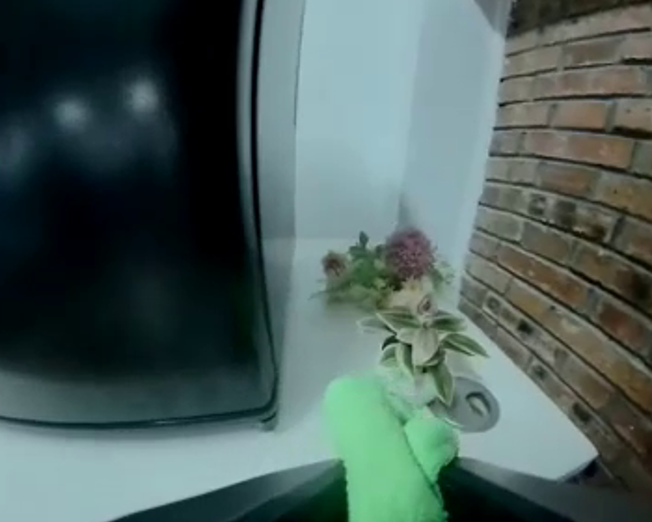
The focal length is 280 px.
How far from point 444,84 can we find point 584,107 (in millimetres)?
294

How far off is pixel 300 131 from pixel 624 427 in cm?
78.9

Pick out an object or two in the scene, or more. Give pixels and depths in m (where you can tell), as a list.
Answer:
- fridge (56, 137)
- cloth (390, 506): 0.059 m

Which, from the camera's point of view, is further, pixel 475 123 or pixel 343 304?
pixel 475 123

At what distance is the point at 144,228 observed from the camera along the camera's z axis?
118 millimetres

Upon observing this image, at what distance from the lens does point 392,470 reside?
0.066 m

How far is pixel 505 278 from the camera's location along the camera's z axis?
0.519m

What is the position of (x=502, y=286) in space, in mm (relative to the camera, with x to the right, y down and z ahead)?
(378, 44, 531)

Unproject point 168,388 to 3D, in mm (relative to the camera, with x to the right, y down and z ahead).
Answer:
(-93, 68, 146)

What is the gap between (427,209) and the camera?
63.8 centimetres

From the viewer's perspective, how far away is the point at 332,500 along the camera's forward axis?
63 mm

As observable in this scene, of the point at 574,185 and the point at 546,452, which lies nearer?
the point at 546,452

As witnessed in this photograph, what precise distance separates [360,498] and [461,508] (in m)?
0.030

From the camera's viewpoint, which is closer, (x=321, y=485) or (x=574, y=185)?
(x=321, y=485)

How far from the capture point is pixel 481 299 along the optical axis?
0.599m

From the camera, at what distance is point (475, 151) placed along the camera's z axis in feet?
1.939

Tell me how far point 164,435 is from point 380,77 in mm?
685

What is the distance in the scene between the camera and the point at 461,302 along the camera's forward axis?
26.87 inches
